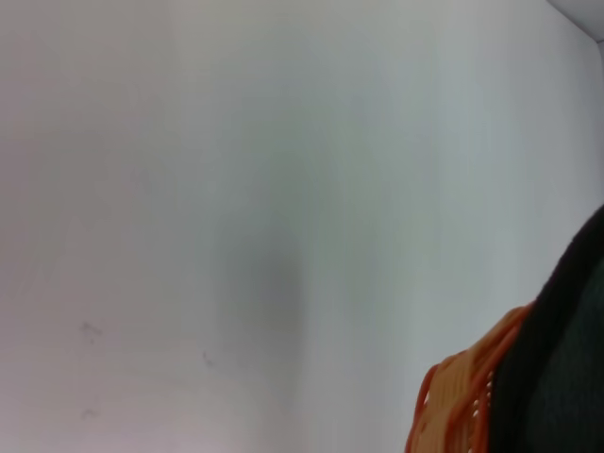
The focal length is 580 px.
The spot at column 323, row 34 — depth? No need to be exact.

32 centimeters from the camera.

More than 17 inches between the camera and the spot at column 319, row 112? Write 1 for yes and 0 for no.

0

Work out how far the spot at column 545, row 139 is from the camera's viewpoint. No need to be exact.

Maybe 56 centimeters.

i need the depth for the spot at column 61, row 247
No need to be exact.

About 23 centimeters.

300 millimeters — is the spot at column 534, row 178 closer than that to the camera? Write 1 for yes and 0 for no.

0

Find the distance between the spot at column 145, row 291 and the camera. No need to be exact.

Roughly 25 centimeters from the viewpoint.

